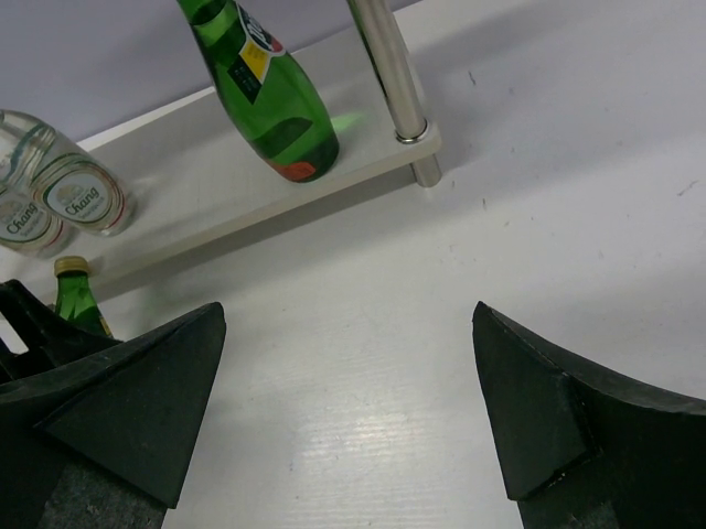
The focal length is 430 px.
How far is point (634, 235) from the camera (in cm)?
32.2
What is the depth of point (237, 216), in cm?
38.6
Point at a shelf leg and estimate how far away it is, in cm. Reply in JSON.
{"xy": [373, 17], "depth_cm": 26.0}
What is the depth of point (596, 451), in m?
0.068
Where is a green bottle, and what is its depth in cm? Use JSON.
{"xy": [270, 99], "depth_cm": 29.5}
